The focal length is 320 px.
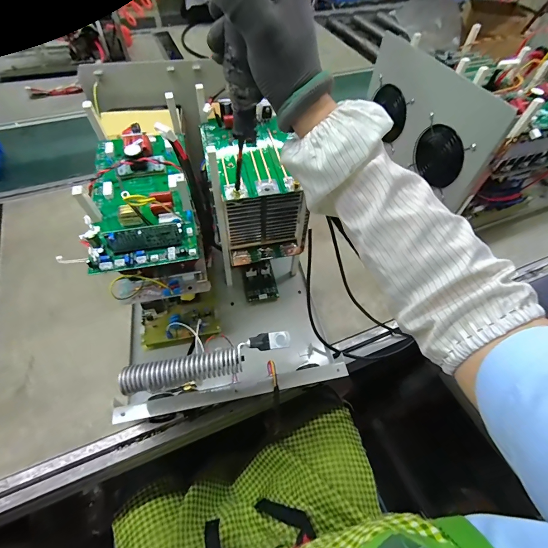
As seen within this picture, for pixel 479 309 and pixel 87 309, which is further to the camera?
pixel 87 309

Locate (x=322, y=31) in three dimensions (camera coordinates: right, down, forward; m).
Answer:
(0.217, -1.082, 1.406)

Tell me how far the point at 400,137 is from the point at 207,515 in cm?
79.6

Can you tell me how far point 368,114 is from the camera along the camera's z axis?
10.26 inches

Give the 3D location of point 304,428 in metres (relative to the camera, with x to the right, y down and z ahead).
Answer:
(0.059, 0.297, 0.607)

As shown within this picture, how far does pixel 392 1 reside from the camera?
68.20 inches

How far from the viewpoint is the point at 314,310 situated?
564 mm

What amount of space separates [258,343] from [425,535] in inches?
8.76

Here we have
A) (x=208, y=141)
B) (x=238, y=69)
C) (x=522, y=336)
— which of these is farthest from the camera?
(x=208, y=141)

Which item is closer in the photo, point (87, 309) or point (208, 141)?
point (208, 141)

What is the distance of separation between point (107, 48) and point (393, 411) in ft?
4.895

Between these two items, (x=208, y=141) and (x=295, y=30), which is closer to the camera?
(x=295, y=30)

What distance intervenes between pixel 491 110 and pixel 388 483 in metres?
0.808

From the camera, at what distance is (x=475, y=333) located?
0.241m

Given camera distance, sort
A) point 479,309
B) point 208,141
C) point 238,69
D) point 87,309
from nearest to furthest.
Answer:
point 479,309
point 238,69
point 208,141
point 87,309

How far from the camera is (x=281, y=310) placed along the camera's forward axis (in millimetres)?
582

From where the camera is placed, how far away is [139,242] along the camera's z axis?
0.366 metres

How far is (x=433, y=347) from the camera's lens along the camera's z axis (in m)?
0.263

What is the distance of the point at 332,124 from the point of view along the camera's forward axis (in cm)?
25.7

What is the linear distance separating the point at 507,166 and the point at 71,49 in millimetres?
1358

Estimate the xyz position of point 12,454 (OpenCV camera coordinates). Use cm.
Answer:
(-36.8, 25.4, 44.3)

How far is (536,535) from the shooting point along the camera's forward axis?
19.2 centimetres

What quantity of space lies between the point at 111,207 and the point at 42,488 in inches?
15.32
